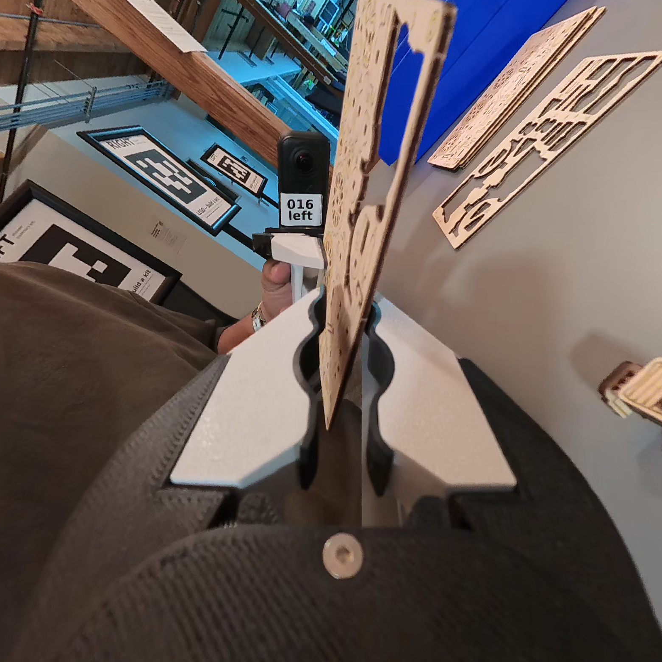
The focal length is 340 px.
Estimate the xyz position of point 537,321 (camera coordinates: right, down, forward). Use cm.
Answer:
(10.9, -0.5, 17.4)

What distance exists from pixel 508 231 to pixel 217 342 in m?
0.35

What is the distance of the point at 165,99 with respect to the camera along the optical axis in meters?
4.77

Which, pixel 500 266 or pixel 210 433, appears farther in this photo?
pixel 500 266

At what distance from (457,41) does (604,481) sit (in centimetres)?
47.2

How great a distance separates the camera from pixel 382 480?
0.08m

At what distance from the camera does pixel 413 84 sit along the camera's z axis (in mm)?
406

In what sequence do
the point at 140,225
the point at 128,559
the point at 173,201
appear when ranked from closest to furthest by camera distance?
the point at 128,559, the point at 173,201, the point at 140,225

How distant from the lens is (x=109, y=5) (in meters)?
1.43

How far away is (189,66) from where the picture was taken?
1.54m

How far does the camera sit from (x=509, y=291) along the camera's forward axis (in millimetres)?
202

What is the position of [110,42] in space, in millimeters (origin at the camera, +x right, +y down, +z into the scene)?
(-2338, -3081, 3643)

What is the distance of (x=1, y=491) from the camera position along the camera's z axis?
0.20 metres

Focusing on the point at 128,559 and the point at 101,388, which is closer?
the point at 128,559

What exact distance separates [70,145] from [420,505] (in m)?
4.41

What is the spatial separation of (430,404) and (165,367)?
0.936 ft

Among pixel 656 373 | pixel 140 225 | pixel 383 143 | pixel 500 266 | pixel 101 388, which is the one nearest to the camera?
pixel 656 373

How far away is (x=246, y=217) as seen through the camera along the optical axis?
4098 mm

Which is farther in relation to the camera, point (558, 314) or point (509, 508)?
point (558, 314)

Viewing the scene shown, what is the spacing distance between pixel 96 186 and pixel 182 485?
14.011ft

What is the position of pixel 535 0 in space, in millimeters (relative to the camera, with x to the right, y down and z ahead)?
(224, -362, 351)

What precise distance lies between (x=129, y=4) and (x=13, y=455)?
1973mm

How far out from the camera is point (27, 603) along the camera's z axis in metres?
0.17
